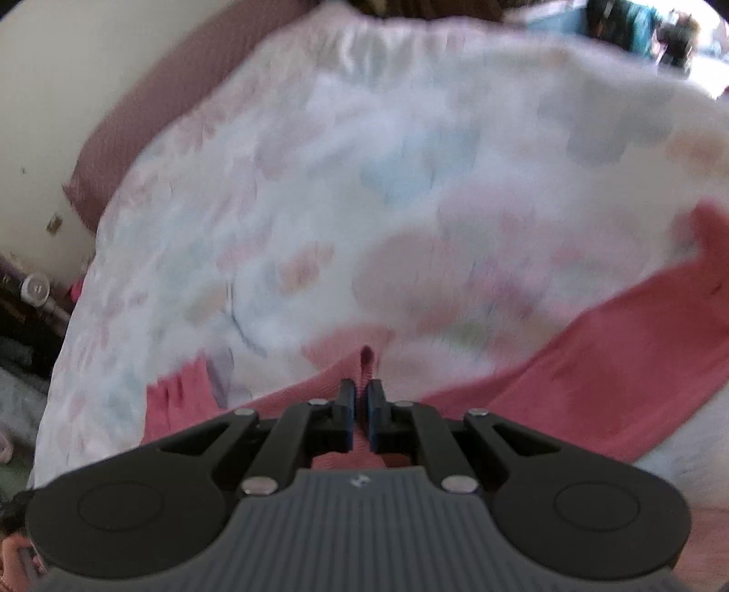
Out of the spot at (167,176) and the spot at (165,336), which one is the farther away?
(a) the spot at (165,336)
(b) the spot at (167,176)
(b)
How far into the scene is the spot at (439,452), counting from the camera?
(a) 16 mm
(b) 143 mm
(c) 69 mm
(d) 33 mm
(c)
What depth would a depth sensor at the camera report for the spot at (259,286)?
(a) 603 mm
(b) 878 mm
(c) 415 mm
(d) 1278 mm
(c)
Report the depth value at the spot at (196,191).
(a) 238 mm
(b) 829 mm
(c) 444 mm
(b)
How far apart, point to point, are the spot at (439,452) and the spot at (259,286)?
(a) 379 mm
(b) 206 mm
(a)
Depth-wise, which is further back, the spot at (342,206) or the spot at (446,354)?
(a) the spot at (342,206)
(b) the spot at (446,354)
(a)
Next, the distance between the spot at (165,336) and the spot at (196,191).
(a) 274 mm
(b) 516 mm
(c) 145 mm
(b)
